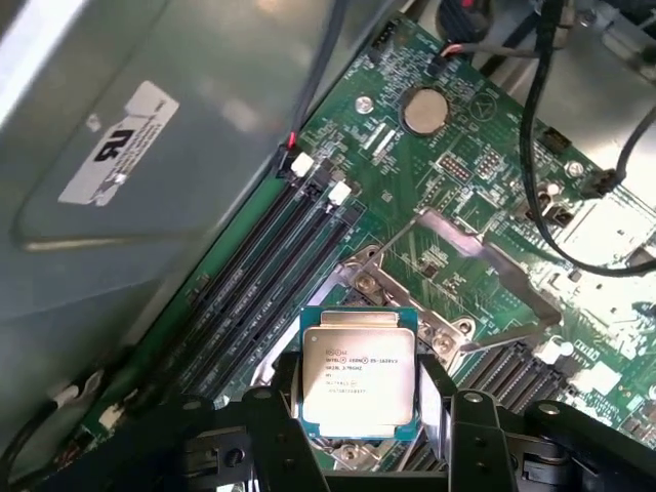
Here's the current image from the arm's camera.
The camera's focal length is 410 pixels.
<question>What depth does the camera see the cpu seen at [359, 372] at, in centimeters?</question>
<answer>approximately 13.9 centimeters</answer>
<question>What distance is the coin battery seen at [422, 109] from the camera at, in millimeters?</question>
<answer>approximately 184 millimeters</answer>
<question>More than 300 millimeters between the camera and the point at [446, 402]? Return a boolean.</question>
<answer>false</answer>
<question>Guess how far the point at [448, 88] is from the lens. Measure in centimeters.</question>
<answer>approximately 18.8 centimeters</answer>
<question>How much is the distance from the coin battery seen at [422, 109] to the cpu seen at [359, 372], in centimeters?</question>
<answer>approximately 12.0 centimeters</answer>
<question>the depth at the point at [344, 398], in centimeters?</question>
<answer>approximately 13.9 centimeters</answer>
